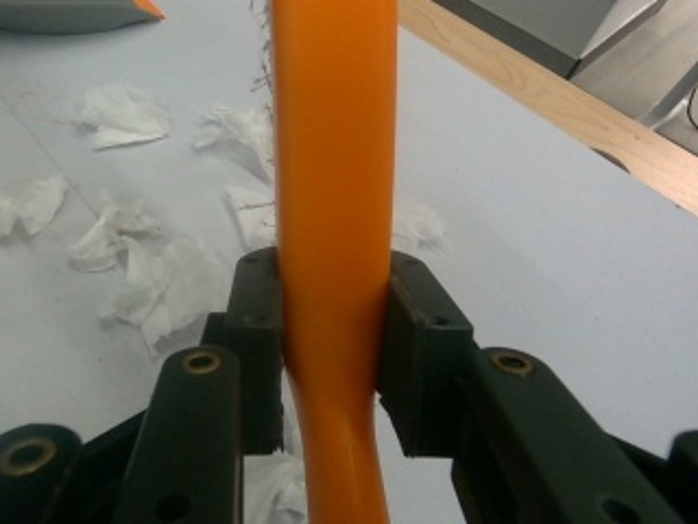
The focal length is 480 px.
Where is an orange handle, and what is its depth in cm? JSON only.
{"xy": [334, 36], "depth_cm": 7.9}
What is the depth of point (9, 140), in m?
0.285
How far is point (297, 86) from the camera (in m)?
0.081
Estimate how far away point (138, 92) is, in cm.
31.6
